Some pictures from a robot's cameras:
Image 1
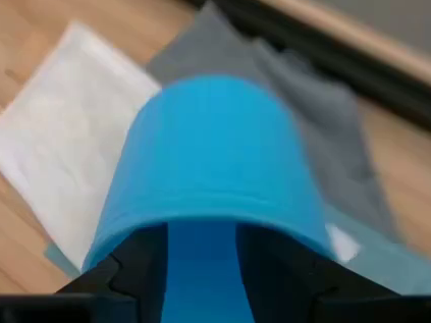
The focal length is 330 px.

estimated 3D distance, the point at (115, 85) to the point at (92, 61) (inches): 1.0
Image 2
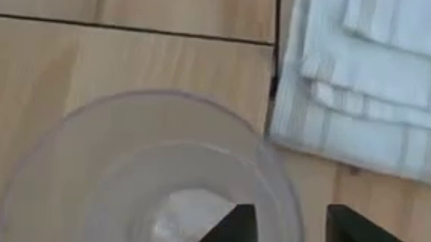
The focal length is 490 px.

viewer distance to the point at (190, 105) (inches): 8.0
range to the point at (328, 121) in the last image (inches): 9.0
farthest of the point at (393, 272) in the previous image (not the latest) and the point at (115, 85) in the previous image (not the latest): point at (115, 85) in the previous image (not the latest)
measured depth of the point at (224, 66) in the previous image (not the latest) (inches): 8.4
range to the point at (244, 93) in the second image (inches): 8.2
